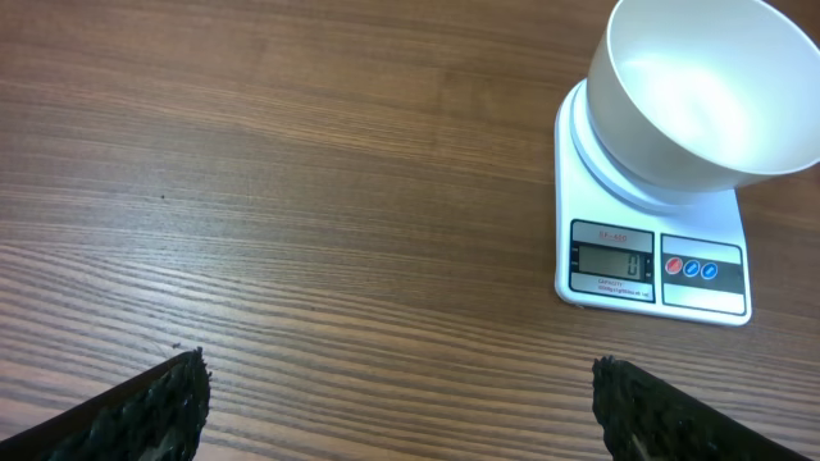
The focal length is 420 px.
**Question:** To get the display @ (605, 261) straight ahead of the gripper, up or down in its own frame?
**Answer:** down

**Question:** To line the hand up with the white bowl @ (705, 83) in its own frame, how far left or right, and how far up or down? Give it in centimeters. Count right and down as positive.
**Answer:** (+24.8, -3.2)

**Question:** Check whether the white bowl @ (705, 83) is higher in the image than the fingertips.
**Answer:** yes

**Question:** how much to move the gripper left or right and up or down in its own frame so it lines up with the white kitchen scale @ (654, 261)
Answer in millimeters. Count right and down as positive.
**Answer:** (+183, +85)

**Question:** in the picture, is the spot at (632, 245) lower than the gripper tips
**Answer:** no

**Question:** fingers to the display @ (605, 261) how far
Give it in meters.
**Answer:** 0.257

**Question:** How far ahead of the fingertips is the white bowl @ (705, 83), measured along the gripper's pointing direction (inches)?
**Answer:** 11.7

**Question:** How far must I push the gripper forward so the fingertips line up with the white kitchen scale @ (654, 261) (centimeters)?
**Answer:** 19.9

